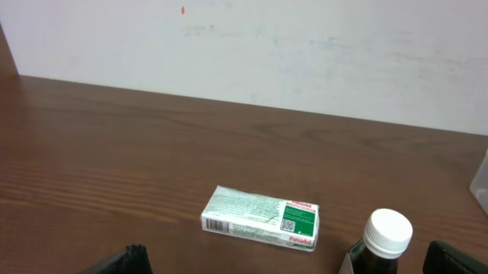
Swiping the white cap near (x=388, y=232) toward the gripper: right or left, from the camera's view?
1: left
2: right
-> 1
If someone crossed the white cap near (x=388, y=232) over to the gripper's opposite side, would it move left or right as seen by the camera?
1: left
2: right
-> 1
